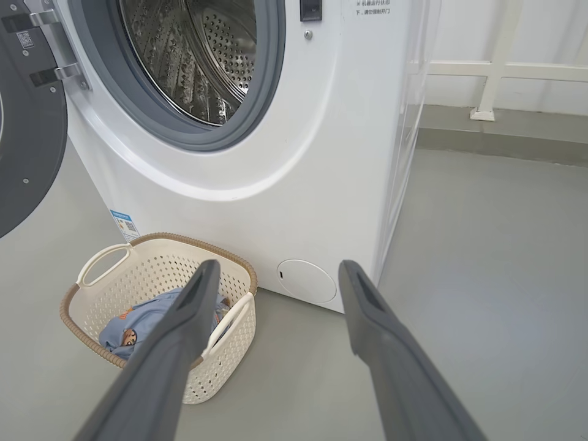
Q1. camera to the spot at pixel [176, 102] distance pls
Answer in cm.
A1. The depth is 52.0 cm.

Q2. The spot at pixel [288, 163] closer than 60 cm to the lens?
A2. Yes

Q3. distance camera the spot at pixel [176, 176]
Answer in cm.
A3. 50.2 cm or so.

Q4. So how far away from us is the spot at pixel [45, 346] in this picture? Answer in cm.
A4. 51.8 cm.

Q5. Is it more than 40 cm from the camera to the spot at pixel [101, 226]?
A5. Yes

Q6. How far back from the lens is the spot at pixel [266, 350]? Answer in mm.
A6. Somewhere near 496 mm.

